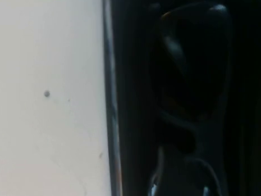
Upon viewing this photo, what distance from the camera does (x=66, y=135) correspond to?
189 mm

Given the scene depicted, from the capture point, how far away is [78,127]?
0.617 ft

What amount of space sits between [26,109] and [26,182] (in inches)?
1.66

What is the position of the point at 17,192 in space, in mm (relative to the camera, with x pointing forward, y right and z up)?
(190, -64, -54)

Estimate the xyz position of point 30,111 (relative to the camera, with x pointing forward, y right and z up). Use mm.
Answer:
(188, -56, -8)

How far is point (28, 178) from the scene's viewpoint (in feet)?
0.624

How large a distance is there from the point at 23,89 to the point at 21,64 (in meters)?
0.014

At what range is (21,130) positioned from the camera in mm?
188

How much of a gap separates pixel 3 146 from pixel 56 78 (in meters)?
0.049

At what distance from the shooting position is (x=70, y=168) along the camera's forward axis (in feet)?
0.624

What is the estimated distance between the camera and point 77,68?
0.185m

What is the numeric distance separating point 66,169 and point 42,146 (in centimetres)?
1.9

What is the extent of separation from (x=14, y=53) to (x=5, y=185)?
75 mm

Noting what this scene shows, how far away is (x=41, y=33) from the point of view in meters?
0.183

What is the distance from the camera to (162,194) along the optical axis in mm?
88

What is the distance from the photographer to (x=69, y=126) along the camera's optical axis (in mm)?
188

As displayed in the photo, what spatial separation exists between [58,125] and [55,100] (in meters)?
0.014

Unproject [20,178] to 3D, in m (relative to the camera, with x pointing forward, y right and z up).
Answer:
(0.190, -0.062, -0.046)
